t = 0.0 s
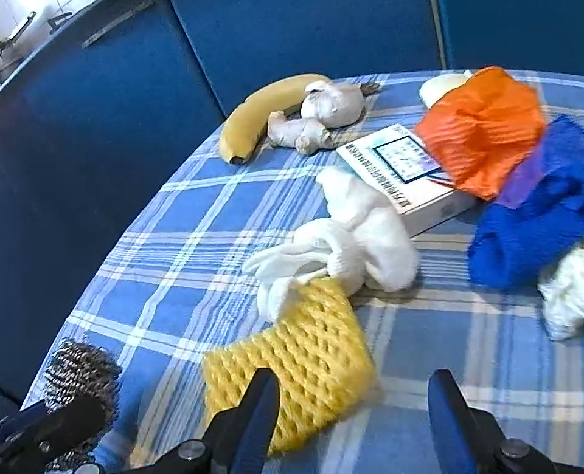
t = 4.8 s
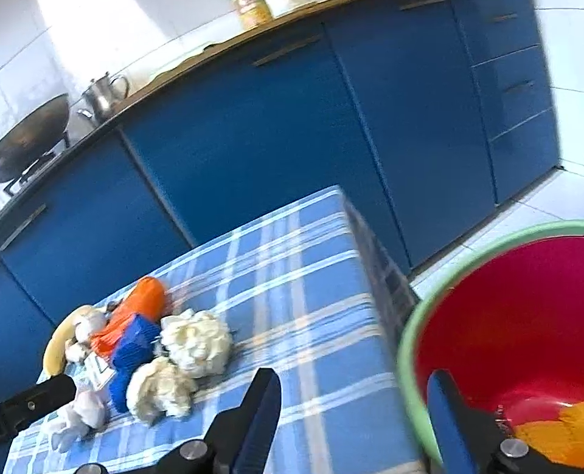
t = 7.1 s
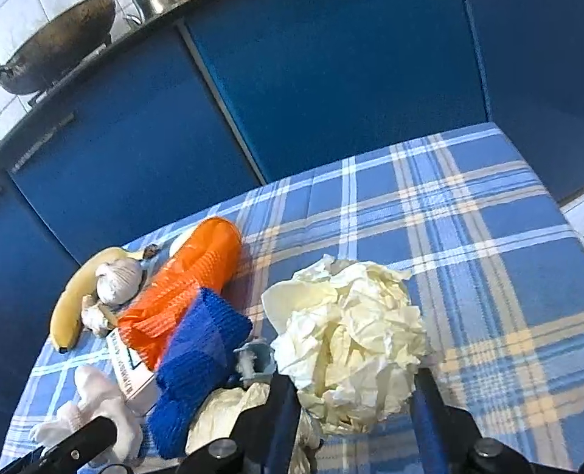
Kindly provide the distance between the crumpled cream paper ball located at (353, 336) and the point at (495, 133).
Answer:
approximately 285 mm
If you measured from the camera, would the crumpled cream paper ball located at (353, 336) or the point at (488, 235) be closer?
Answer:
the crumpled cream paper ball located at (353, 336)
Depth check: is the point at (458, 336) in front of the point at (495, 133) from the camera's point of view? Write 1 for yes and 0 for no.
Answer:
1
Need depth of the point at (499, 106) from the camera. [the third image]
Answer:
approximately 657 mm
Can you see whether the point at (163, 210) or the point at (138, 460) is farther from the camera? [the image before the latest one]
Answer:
the point at (163, 210)
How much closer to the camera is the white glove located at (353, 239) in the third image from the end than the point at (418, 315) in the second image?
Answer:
117 mm
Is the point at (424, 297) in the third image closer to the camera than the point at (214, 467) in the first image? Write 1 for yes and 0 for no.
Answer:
0
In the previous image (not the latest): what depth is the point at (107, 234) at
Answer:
approximately 718 mm
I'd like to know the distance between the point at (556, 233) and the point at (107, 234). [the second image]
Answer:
approximately 765 mm
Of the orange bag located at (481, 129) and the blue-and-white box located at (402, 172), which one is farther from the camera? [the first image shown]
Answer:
the blue-and-white box
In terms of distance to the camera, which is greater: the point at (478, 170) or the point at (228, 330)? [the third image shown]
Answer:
the point at (478, 170)
